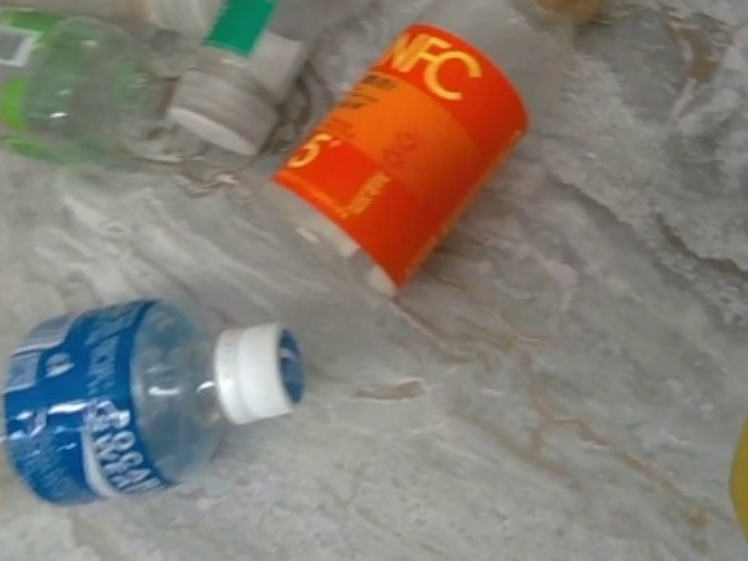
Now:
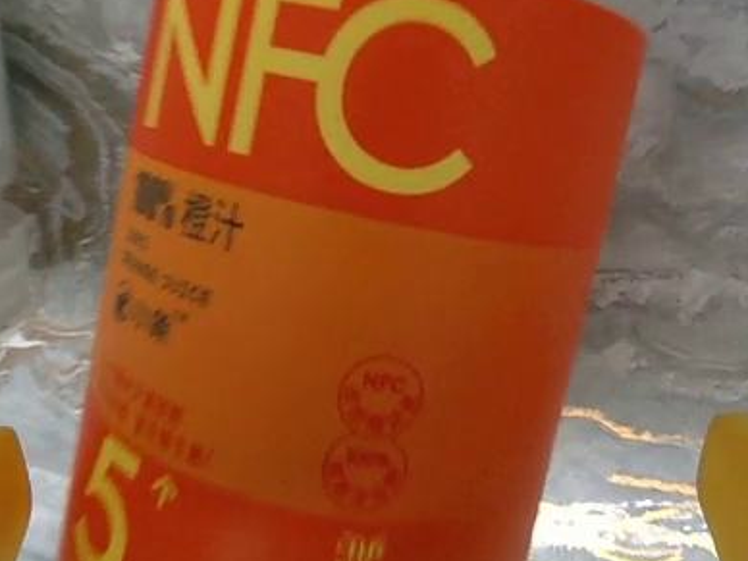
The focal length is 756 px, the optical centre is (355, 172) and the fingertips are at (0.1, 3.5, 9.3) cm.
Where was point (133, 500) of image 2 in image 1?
[322, 146]
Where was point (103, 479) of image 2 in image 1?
[313, 143]
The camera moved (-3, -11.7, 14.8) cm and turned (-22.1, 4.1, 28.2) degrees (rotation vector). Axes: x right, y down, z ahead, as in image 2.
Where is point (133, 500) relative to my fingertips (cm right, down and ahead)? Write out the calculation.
Same point in image 1: (322, 146)
Lens distortion: small
With the camera's turn undone = (322, 146) rotated by (22.1, -4.1, -28.2) degrees = (179, -118)
Parallax in y = -118 - 500 = -618 px
Pixels from centre = -118 - 172 = -290 px
Depth = (focal length × move down - pixels from centre × move ahead) / parallax = (756 × (-11.7) - (-290) × 14.8) / (-618) = (-8845.2 - (-4292)) / (-618) = -4553.2 / (-618) = 7.4 cm
Right of the camera = (x - centre x) × depth / focal length = (133 - 355) × 7.4 / 756 = -2.2 cm
Down from the camera = (y - centre y) × depth / focal length = (500 - 172) × 7.4 / 756 = 3.2 cm
From the fingertips = (right, down, depth) - fingertips = (-2.2, 3.2, 7.4) - (0.1, 3.5, 9.3) = (-2.3, -0.3, -1.9) cm
Between the fingers? maybe
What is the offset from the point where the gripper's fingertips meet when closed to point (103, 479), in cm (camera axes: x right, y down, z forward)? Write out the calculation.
Same point in image 1: (313, 143)
Lens distortion: small
With the camera's turn undone = (313, 143) rotated by (22.1, -4.1, -28.2) degrees = (169, -117)
Parallax in y = -117 - 479 = -596 px
Pixels from centre = -117 - 172 = -289 px
Depth = (focal length × move down - pixels from centre × move ahead) / parallax = (756 × (-11.7) - (-289) × 14.8) / (-596) = (-8845.2 - (-4277.2)) / (-596) = -4568 / (-596) = 7.7 cm
Right of the camera = (x - centre x) × depth / focal length = (103 - 355) × 7.7 / 756 = -2.6 cm
Down from the camera = (y - centre y) × depth / focal length = (479 - 172) × 7.7 / 756 = 3.1 cm
From the fingertips = (right, down, depth) - fingertips = (-2.6, 3.1, 7.7) - (0.1, 3.5, 9.3) = (-2.7, -0.4, -1.6) cm
Between the fingers? maybe
